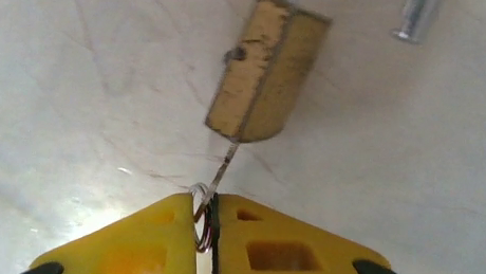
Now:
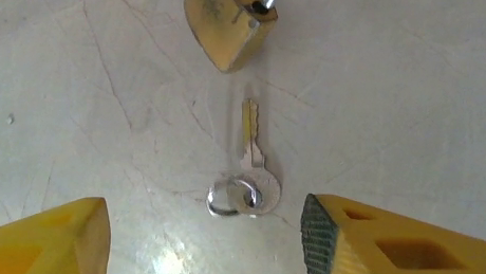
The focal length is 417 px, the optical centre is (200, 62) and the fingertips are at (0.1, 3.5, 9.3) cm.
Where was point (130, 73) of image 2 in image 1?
[113, 23]
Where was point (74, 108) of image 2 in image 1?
[33, 58]
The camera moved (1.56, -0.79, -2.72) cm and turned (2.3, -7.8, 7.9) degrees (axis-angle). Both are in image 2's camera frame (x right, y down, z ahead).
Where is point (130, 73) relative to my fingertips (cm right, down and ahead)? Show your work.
Match in image 1: (113, 23)
Lens distortion: small
Corrected for the turn = (113, 23) rotated by (-2.3, 7.8, -7.9) degrees = (168, 49)
Parallax in x = 168 − 130 = 38 px
Pixels from centre = 168 − 200 = -32 px
Depth = (focal length × move right − pixels from centre × move ahead) ÷ parallax = (417 × 1.56 − (-32) × (-2.72)) ÷ 38 = (650.52 − 87.04) ÷ 38 = 563.48 ÷ 38 = 14.8 cm
Right of the camera = (x − centre x) × depth ÷ focal length = (130 − 200) × 14.8 ÷ 417 = -2.5 cm
Down from the camera = (y − centre y) × depth ÷ focal length = (73 − 62) × 14.8 ÷ 417 = 0.4 cm
From the fingertips = (right, down, depth) − fingertips = (-2.5, 0.4, 14.8) − (0.1, 3.5, 9.3) = (-2.6, -3.1, 5.5) cm
Would closing now pinch that exact spot? no
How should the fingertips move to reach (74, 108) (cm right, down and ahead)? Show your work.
Match in image 1: (33, 58)
Lens distortion: small
Corrected for the turn = (33, 58) rotated by (-2.3, 7.8, -7.9) degrees = (98, 93)
Parallax in x = 98 − 74 = 24 px
Pixels from centre = 98 − 200 = -102 px
Depth = (focal length × move right − pixels from centre × move ahead) ÷ parallax = (417 × 1.56 − (-102) × (-2.72)) ÷ 24 = (650.52 − 277.44) ÷ 24 = 373.08 ÷ 24 = 15.5 cm
Right of the camera = (x − centre x) × depth ÷ focal length = (74 − 200) × 15.5 ÷ 417 = -4.7 cm
Down from the camera = (y − centre y) × depth ÷ focal length = (108 − 62) × 15.5 ÷ 417 = 1.7 cm
From the fingertips = (right, down, depth) − fingertips = (-4.7, 1.7, 15.5) − (0.1, 3.5, 9.3) = (-4.8, -1.8, 6.2) cm
Would closing now pinch that exact spot? no
